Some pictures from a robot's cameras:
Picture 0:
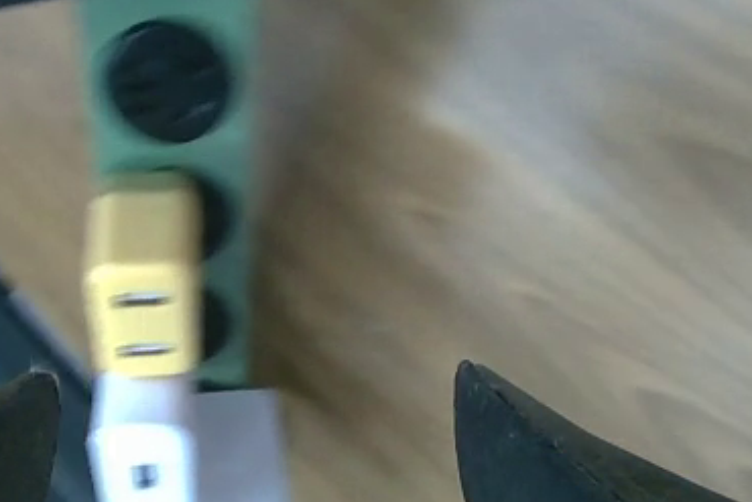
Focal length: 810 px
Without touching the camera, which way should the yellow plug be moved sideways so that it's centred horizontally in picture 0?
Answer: Right.
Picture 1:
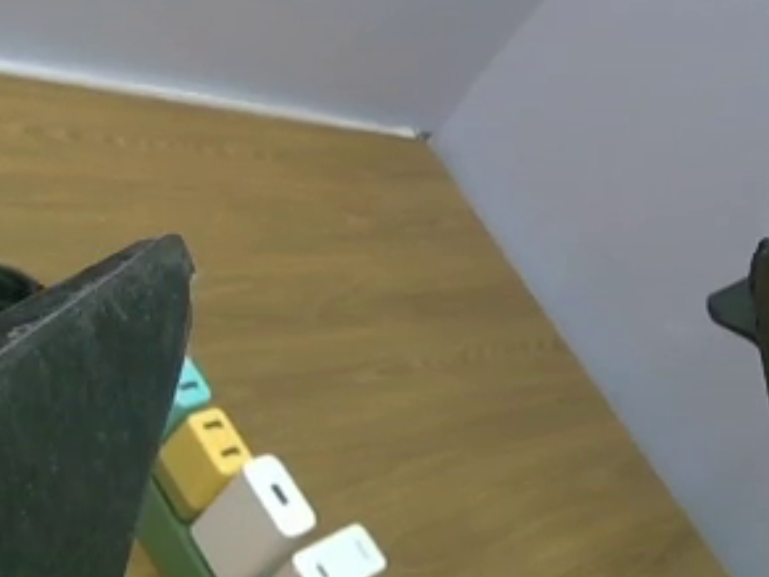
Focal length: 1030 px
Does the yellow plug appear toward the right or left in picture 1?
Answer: Left.
